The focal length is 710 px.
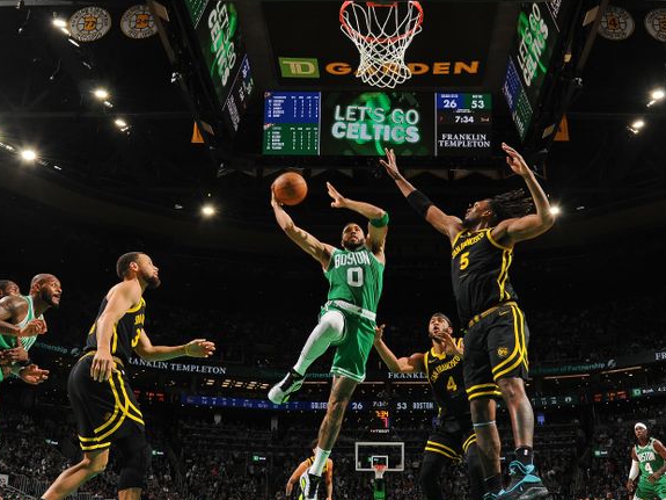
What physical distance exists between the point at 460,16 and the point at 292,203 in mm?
6093

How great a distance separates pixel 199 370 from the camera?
106 ft

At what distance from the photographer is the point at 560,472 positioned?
102ft

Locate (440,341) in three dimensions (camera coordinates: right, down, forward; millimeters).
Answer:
(1144, 971, 7472)

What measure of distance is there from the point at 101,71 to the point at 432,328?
12949 millimetres

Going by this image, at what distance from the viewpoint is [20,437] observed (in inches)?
1026

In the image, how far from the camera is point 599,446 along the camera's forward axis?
100ft

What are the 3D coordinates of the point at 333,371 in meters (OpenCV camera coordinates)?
(0.00, 1.03, 5.96)

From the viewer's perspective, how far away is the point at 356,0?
6.60 metres

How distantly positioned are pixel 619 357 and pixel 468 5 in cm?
2461

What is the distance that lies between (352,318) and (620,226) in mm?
26568

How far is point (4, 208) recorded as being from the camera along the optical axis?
89.3 feet

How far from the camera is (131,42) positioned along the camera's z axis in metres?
17.1

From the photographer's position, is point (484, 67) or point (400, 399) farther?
point (400, 399)

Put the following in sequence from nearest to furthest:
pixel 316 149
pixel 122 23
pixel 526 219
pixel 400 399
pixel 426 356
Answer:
1. pixel 526 219
2. pixel 426 356
3. pixel 316 149
4. pixel 122 23
5. pixel 400 399

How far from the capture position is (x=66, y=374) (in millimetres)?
30802

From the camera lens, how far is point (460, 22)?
37.0 ft

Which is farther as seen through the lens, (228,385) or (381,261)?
(228,385)

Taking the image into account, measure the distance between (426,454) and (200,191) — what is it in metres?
18.7

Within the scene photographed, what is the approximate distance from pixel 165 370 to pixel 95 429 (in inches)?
1087

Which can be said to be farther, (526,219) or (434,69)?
(434,69)

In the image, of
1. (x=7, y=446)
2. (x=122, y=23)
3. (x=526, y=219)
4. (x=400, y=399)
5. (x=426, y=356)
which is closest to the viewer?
(x=526, y=219)

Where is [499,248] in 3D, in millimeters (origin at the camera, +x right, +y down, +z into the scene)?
(1363, -9, 5750)
